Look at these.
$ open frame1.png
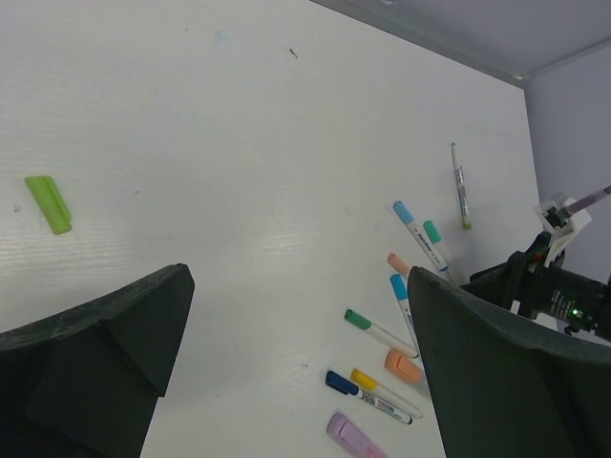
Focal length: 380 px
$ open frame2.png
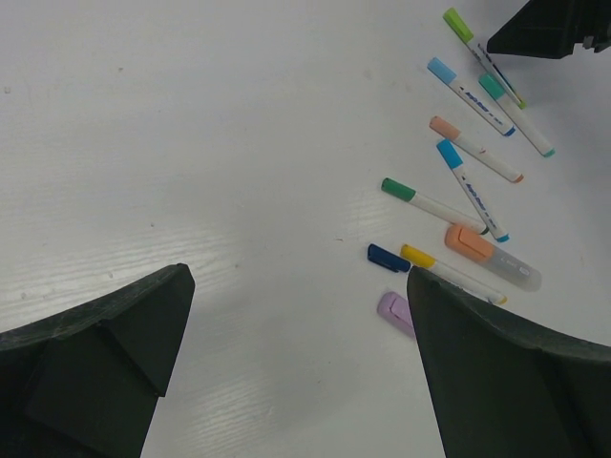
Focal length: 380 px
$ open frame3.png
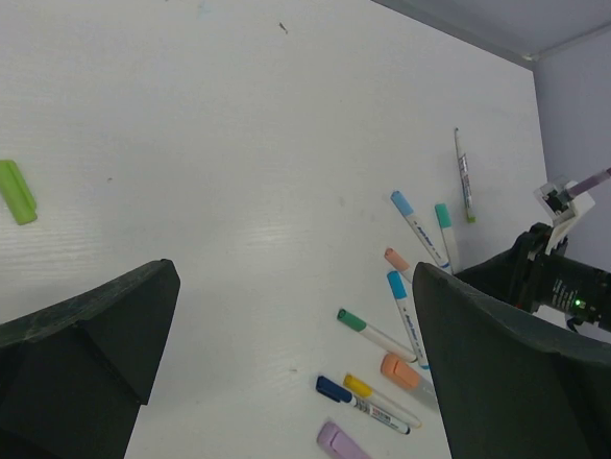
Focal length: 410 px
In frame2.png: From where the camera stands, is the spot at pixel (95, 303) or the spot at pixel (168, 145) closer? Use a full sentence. Comparing the spot at pixel (95, 303) with the spot at pixel (168, 145), the nearer to the camera is the spot at pixel (95, 303).
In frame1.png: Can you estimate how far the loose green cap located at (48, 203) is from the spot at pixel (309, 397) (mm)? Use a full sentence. The vector from the spot at pixel (309, 397) to the loose green cap located at (48, 203) has a length of 276 millimetres.
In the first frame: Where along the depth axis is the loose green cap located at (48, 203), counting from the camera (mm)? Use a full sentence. The estimated depth of the loose green cap located at (48, 203) from the camera is 247 millimetres.
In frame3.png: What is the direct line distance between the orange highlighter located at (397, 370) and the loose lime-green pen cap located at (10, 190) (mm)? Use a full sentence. The distance from the orange highlighter located at (397, 370) to the loose lime-green pen cap located at (10, 190) is 370 millimetres.
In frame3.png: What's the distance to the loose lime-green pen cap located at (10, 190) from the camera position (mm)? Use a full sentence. The distance from the camera to the loose lime-green pen cap located at (10, 190) is 244 millimetres.
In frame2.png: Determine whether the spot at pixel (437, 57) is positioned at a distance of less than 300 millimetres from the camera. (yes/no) no
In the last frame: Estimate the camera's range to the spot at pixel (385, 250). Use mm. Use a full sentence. The estimated depth of the spot at pixel (385, 250) from the camera is 451 millimetres.
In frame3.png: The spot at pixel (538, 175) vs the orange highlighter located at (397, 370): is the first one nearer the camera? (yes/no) no
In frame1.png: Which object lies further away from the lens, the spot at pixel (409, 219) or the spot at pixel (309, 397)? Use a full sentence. Between the spot at pixel (409, 219) and the spot at pixel (309, 397), the greater distance from the camera belongs to the spot at pixel (409, 219).
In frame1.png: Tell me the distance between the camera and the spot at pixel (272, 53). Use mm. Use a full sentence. Relative to the camera, the spot at pixel (272, 53) sits at a depth of 380 millimetres.
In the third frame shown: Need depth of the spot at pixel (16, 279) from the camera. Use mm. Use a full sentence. The distance between the camera and the spot at pixel (16, 279) comes out to 248 millimetres.
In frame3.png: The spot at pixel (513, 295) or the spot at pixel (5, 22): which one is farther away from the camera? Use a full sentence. Between the spot at pixel (513, 295) and the spot at pixel (5, 22), the more distant from the lens is the spot at pixel (513, 295).
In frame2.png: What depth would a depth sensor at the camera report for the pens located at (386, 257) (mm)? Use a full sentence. The picture puts the pens located at (386, 257) at a depth of 328 millimetres.
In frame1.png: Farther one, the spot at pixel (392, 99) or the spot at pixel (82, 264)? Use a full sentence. When the spot at pixel (392, 99) and the spot at pixel (82, 264) are compared by camera distance, the farther is the spot at pixel (392, 99).
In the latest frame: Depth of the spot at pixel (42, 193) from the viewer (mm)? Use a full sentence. The camera is separated from the spot at pixel (42, 193) by 260 millimetres.
